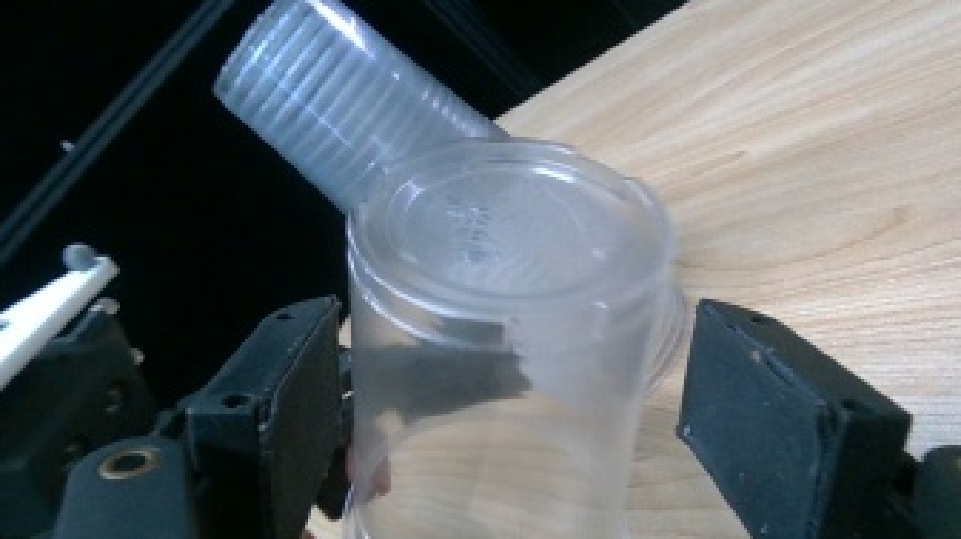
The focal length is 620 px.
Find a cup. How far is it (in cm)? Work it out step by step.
Position in the image: (340, 104)
Opposite edges: (302, 174), (399, 52)
Size in the image = sqrt((399 - 302)**2 + (174 - 52)**2) = 156 px
True size ~ 5.0 cm
Depth = focal length * true size / size in the image = 620 * 5.0 / 156 = 19.9 cm
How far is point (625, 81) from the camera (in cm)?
43.3
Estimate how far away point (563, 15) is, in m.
1.499
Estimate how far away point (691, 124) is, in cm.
33.1
